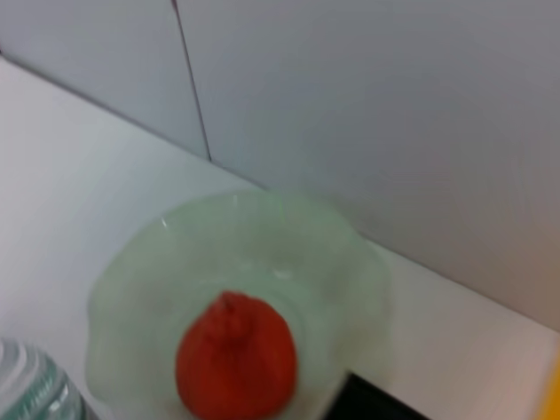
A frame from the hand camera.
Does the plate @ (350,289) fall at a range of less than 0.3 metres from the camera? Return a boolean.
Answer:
false
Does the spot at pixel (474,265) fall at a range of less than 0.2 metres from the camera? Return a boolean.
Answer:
false
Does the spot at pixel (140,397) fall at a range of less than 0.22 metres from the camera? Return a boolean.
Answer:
false
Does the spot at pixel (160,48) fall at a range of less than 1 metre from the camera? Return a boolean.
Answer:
true
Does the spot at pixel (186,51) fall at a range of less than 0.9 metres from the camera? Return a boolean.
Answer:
true
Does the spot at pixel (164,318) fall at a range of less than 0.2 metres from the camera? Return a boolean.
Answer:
false
